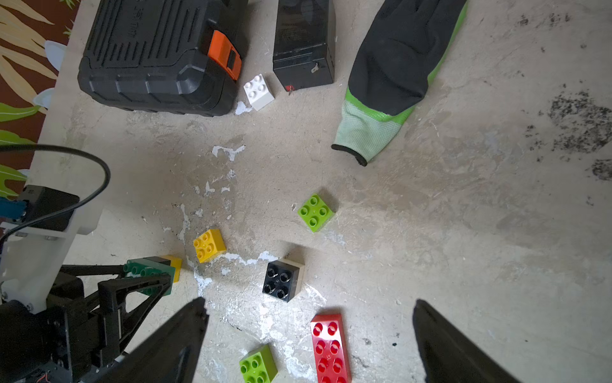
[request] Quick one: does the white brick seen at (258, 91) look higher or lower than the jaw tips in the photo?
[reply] higher
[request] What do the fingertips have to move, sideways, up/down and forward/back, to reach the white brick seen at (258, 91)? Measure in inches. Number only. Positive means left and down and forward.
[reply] [2.6, -2.7, 10.5]
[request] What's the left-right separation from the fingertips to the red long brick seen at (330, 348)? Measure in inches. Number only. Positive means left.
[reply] -1.0
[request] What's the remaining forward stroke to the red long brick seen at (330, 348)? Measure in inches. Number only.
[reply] 2.7
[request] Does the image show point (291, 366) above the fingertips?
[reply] no
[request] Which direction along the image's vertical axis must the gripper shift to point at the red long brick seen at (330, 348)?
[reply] down
